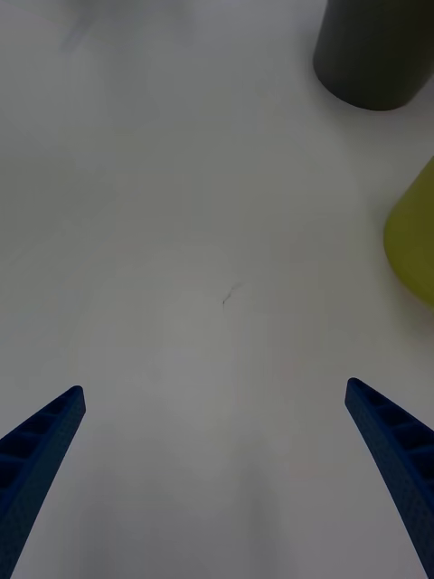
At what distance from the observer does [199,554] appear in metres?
0.27

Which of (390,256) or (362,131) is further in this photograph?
(362,131)

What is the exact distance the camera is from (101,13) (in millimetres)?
491

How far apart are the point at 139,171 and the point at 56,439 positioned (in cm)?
33.6

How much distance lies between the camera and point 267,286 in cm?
36.7

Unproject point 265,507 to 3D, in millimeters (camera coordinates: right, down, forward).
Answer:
(43, 177, 289)

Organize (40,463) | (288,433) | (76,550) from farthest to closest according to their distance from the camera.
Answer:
(288,433), (76,550), (40,463)

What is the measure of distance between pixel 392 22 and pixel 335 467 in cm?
45.5

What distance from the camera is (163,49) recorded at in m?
0.48

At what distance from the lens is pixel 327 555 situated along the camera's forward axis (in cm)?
28.2

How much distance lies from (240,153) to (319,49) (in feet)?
0.68

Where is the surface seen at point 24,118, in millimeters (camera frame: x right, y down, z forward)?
(-220, -203, 410)

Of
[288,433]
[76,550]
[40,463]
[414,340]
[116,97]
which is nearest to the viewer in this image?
[40,463]

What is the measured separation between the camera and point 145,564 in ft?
0.87

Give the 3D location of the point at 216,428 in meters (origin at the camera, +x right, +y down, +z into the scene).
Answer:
(0.003, 0.118, 0.309)

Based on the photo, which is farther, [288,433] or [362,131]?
[362,131]

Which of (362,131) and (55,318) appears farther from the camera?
(362,131)

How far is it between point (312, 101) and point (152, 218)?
288 millimetres

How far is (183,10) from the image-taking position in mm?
511

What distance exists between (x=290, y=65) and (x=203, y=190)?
0.853ft

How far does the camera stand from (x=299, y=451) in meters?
0.31

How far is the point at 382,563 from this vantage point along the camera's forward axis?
288mm

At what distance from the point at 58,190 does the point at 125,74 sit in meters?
0.19
